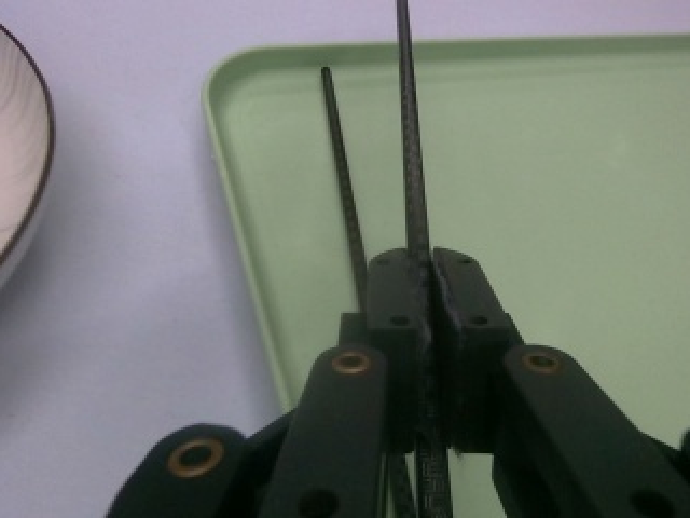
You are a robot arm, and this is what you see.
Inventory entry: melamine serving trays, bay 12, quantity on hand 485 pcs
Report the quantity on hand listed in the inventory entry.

The quantity on hand is 485 pcs.

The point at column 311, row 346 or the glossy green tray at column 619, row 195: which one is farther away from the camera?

the glossy green tray at column 619, row 195

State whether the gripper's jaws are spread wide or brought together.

The gripper's jaws are brought together around a thin dark stick.

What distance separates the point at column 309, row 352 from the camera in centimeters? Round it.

about 15 cm

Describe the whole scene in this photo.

A black robotic gripper reaches over a pale green tray with rounded corners, with thin dark sticks in view. The tray rests on a pale lavender surface. Part of a light-coloured dish with a dark rim shows at the left edge.

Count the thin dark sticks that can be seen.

Two sticks

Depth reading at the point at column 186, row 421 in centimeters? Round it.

about 14 cm

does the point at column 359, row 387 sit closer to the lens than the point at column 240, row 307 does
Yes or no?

yes

